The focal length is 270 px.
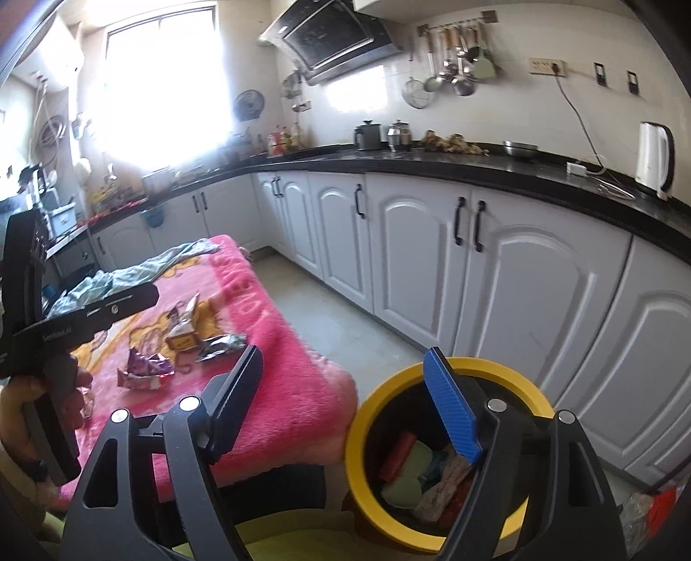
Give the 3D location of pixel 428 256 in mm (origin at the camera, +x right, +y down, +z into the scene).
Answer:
(249, -81, 750)

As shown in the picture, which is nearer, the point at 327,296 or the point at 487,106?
the point at 487,106

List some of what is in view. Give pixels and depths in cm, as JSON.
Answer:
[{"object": "purple crumpled wrapper", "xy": [145, 369], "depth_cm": 29.7}, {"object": "open bin", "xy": [367, 488], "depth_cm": 21.8}, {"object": "small brown-labelled packet", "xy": [184, 335], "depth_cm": 35.0}]

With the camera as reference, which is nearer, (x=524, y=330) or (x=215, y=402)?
(x=215, y=402)

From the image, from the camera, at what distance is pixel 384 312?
3.497 ft

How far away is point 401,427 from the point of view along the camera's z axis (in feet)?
1.20

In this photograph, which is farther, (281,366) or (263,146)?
(263,146)

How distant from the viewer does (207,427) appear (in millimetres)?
71

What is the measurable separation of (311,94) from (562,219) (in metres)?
2.01

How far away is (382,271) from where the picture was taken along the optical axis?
968 mm

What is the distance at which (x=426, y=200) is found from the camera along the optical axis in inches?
26.34

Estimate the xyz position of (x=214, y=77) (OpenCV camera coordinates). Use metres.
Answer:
(-1.152, -1.853, 1.618)

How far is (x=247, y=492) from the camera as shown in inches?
9.16

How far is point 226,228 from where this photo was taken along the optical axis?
1.75 m

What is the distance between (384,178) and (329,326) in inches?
29.51

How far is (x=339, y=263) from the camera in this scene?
47.85 inches

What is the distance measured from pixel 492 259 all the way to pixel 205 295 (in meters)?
0.66

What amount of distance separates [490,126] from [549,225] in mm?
720
